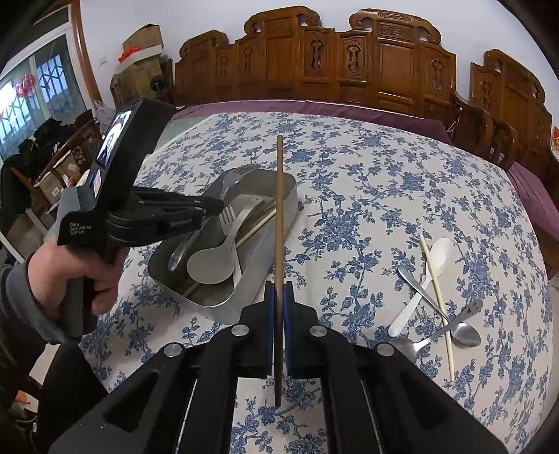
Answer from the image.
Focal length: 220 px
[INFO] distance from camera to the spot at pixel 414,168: 14.5in
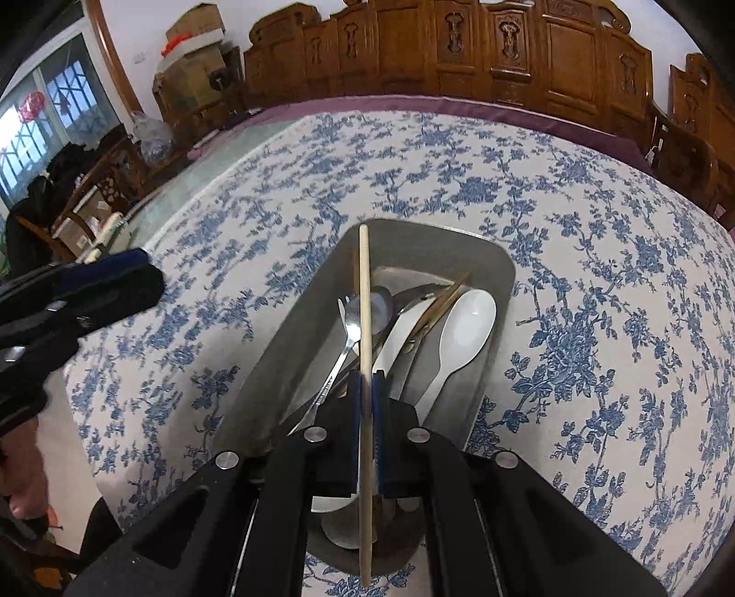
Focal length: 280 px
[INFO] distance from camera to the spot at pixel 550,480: 5.0in
